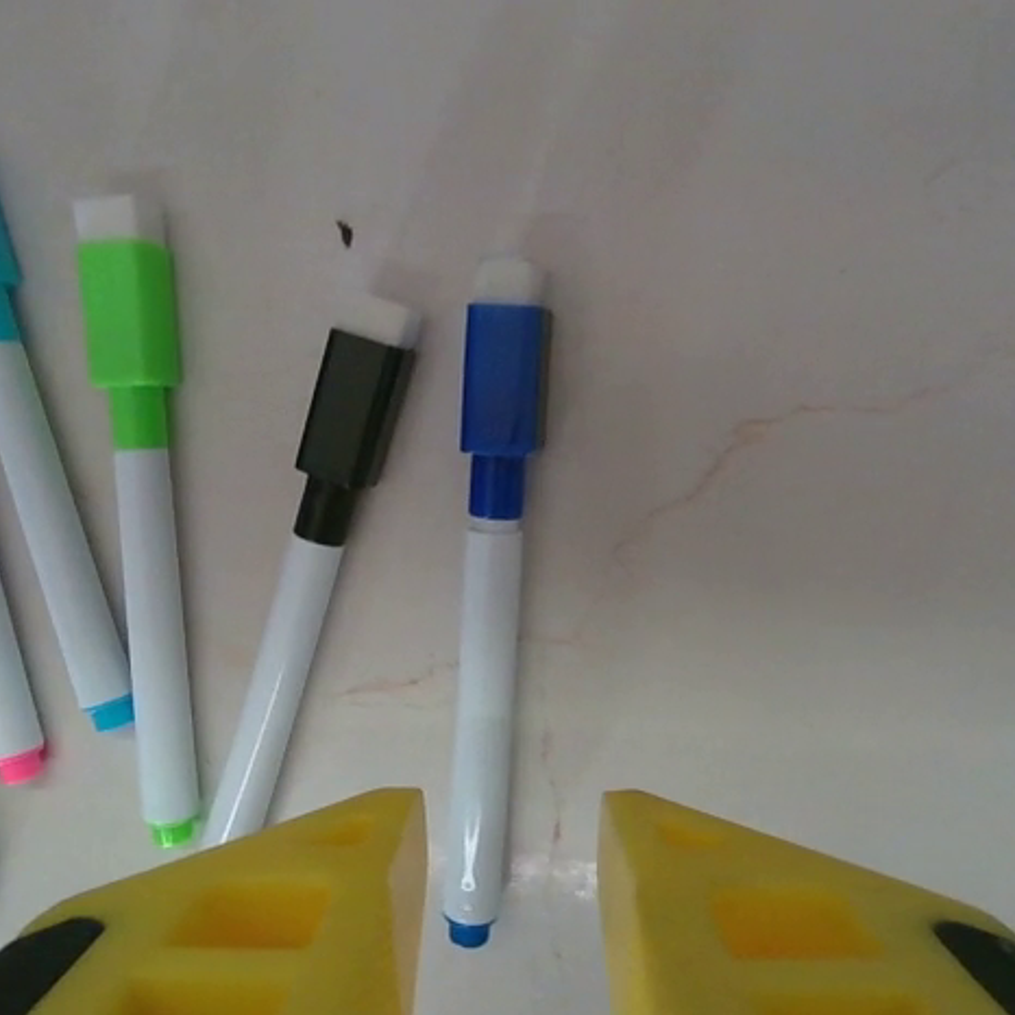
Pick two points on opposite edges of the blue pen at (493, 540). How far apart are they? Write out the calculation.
Physical size ≈ 11.9 cm
Edges: (468, 946), (512, 257)
Size in the image = √((512 - 468)² + (946 - 257)²) = 690 px
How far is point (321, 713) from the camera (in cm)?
15.5
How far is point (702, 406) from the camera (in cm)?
13.6
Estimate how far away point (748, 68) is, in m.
0.129
